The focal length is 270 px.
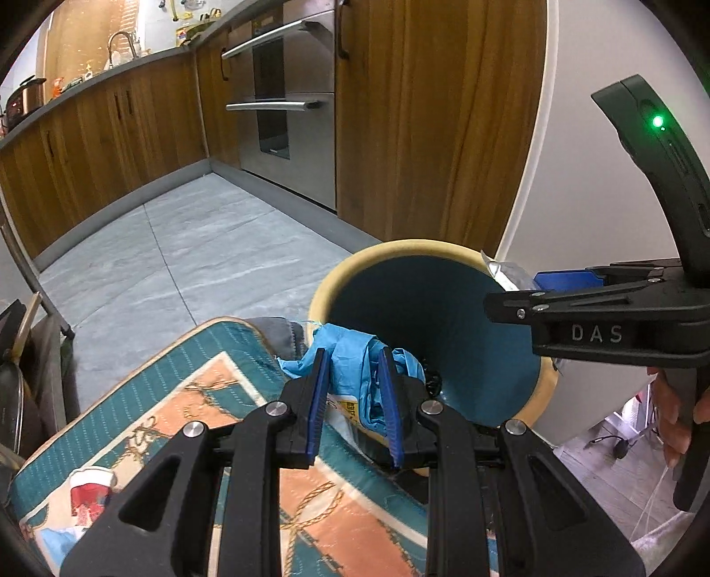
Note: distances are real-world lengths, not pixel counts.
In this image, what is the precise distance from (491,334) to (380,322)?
15.6 cm

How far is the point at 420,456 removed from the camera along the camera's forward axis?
6.3 cm

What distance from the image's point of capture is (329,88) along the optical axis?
1.557ft

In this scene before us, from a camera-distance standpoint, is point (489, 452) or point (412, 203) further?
point (412, 203)

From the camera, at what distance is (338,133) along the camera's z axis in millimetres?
537

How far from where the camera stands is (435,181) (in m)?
0.439

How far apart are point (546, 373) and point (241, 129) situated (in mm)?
1104

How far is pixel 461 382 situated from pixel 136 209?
5.113 feet

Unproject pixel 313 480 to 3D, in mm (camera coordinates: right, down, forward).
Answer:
(-29, 143, 169)

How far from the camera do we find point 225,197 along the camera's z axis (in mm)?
1046

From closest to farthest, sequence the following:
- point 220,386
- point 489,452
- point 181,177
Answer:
1. point 489,452
2. point 220,386
3. point 181,177

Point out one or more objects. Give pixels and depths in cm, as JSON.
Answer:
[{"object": "crumpled blue disposable glove", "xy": [355, 355], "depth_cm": 12.0}, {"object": "patterned rug", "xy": [187, 400], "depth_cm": 20.6}, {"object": "grey tiled floor", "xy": [200, 249], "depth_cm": 77.6}, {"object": "stainless built-in oven", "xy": [284, 129], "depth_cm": 66.1}]

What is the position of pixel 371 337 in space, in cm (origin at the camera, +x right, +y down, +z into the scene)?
(0.9, 2.2, 12.8)

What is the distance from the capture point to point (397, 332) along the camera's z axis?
0.403 metres

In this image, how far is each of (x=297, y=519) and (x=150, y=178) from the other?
5.076 ft

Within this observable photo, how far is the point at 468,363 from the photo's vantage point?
37.6 centimetres

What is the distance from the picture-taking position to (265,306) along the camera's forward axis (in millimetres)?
610

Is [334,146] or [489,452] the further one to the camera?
[334,146]
